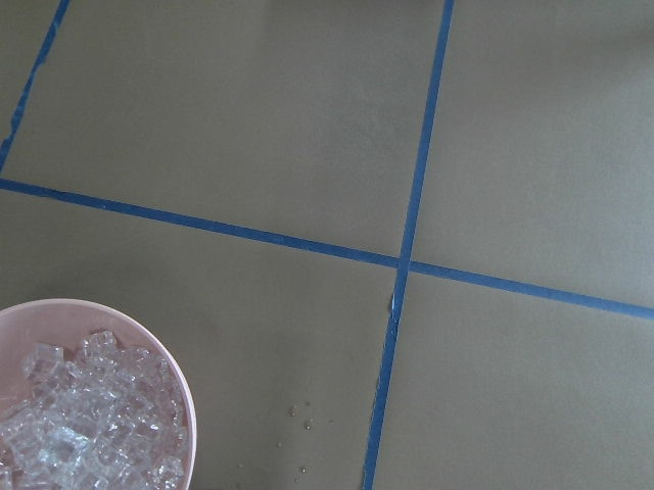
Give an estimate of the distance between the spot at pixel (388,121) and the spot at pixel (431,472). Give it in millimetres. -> It's about 328 millimetres.
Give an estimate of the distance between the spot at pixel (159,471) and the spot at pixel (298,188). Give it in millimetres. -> It's about 267 millimetres.
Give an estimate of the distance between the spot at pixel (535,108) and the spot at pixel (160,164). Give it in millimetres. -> It's about 383 millimetres.
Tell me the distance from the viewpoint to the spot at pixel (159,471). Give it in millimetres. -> The spot at pixel (159,471) sits about 358 millimetres away.
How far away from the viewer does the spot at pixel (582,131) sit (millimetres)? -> Close to 481 millimetres.
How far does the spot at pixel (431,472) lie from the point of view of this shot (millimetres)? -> The depth is 403 millimetres.
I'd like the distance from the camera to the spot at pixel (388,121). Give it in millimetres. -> 478 millimetres or so.
